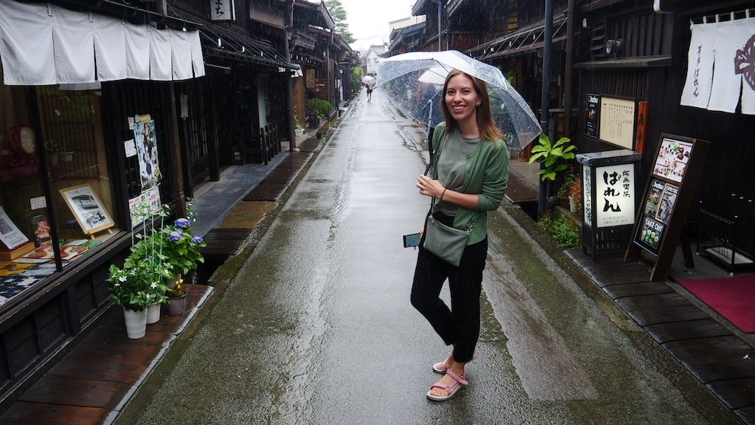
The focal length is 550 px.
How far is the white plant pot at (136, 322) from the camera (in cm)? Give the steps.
Edges: (135, 310), (135, 339)
Actual size ≈ 28.5 cm
Apparent size = 339 - 310 = 29 px
Depth = focal length · actual size / apparent size = 550 · 28.5 / 29 = 540.5 cm
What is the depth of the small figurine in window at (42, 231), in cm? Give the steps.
Edges: (39, 215), (43, 244)
Actual size ≈ 31.2 cm
Apparent size = √((43 - 39)² + (244 - 215)²) = 29 px
Depth = focal length · actual size / apparent size = 550 · 31.2 / 29 = 591.7 cm
